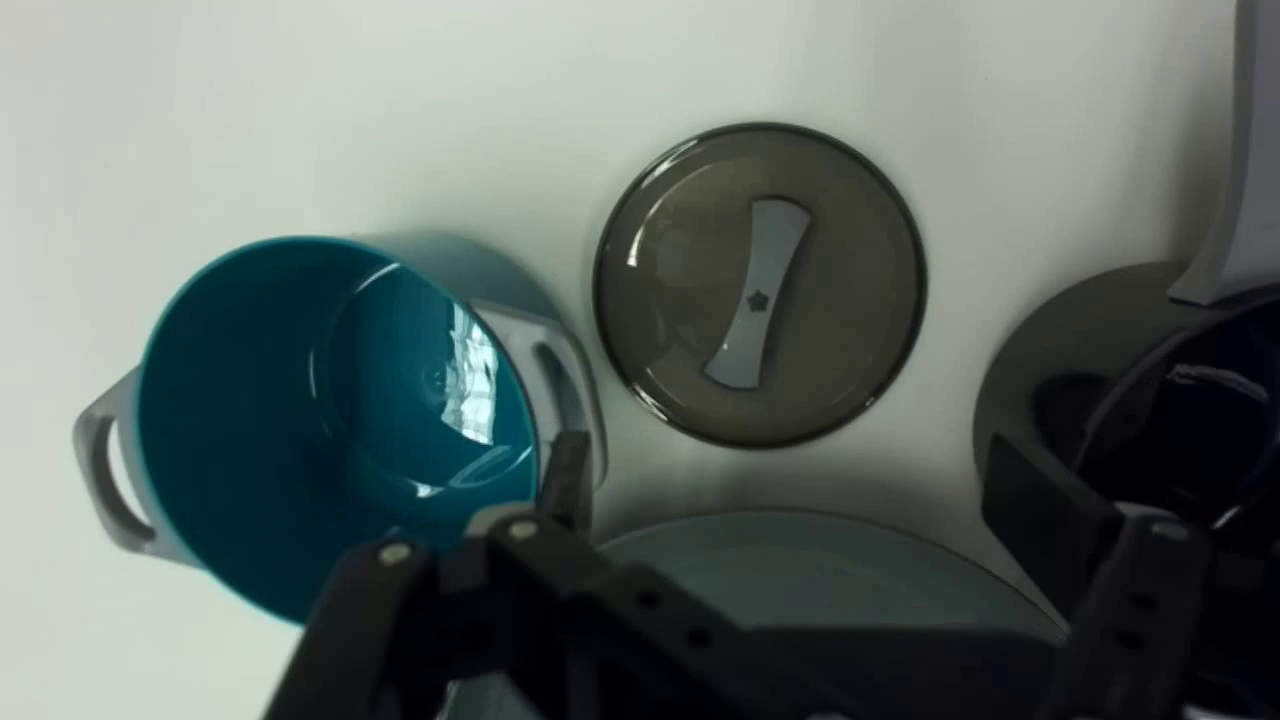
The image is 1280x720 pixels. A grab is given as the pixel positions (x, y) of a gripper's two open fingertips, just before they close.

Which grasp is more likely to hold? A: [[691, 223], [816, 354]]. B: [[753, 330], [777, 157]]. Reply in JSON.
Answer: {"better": "A", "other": "finger_hits_object"}

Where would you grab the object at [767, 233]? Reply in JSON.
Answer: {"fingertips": [[708, 284], [802, 312]]}

